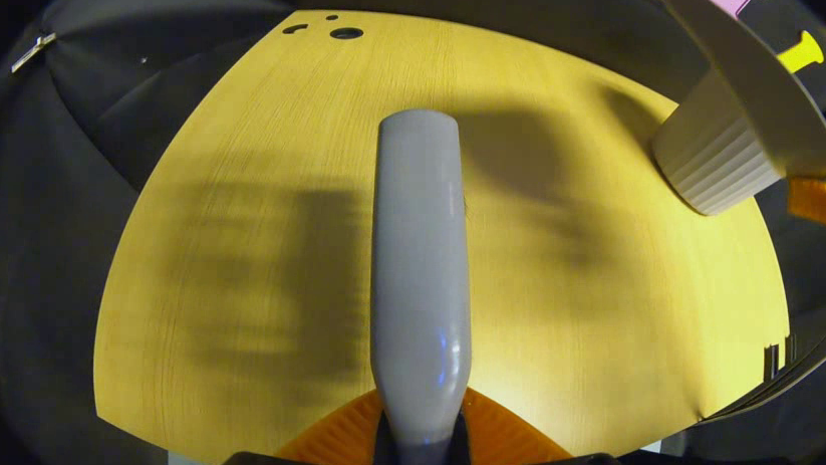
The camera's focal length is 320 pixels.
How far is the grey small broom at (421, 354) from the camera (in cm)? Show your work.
Real span ≈ 3.4 cm
Opposite edges: (371, 354), (471, 354)
Span in pixels = 471 - 371 = 100 px
Distance = focal length * real span / span in pixels = 320 * 3.4 / 100 = 10.9 cm
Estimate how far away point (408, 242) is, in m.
0.111
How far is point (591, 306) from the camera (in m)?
0.266
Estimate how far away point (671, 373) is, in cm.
24.5
